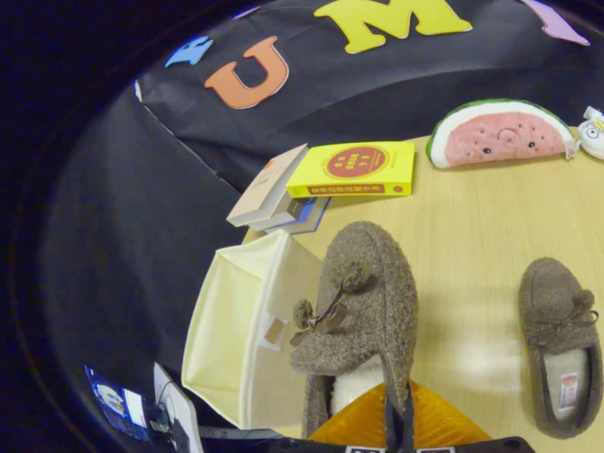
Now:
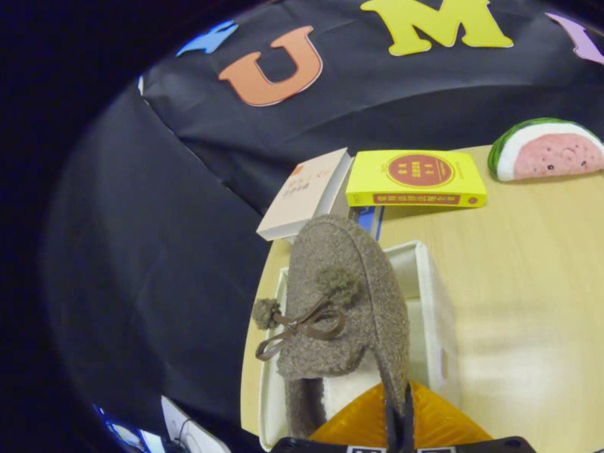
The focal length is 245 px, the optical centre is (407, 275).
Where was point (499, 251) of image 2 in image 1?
[407, 240]
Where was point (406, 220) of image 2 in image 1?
[343, 209]
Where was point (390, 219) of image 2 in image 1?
[332, 208]
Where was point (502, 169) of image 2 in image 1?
[435, 155]
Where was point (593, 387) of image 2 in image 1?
[475, 401]
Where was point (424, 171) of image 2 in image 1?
[358, 163]
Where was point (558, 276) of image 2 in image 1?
[462, 268]
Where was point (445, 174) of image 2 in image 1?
[377, 164]
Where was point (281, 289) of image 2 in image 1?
[215, 268]
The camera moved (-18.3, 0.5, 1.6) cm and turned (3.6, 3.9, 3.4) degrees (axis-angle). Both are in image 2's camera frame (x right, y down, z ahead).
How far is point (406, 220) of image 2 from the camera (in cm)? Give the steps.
In image 1: (343, 209)
Lens distortion: too large to triangulate
Estimated depth: about 47.7 cm
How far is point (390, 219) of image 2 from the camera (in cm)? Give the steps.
In image 1: (332, 208)
Lens distortion: too large to triangulate
Estimated depth: about 49.0 cm
